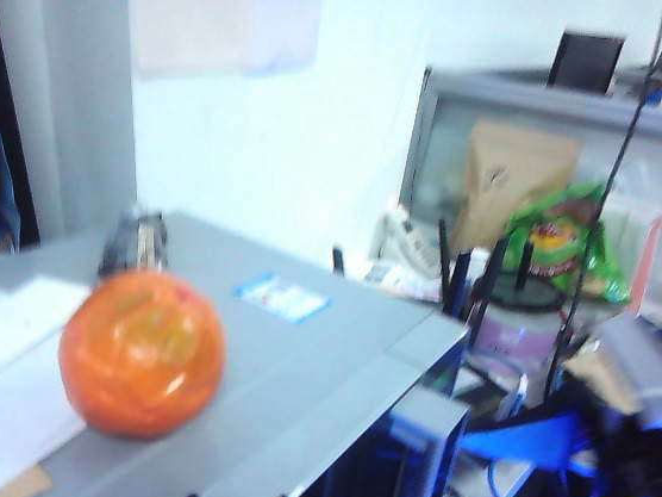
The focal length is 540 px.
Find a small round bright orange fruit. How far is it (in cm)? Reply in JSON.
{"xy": [142, 350], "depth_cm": 23.1}
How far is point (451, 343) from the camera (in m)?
0.370
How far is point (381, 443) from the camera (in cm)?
31.0
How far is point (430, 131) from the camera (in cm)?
115.7
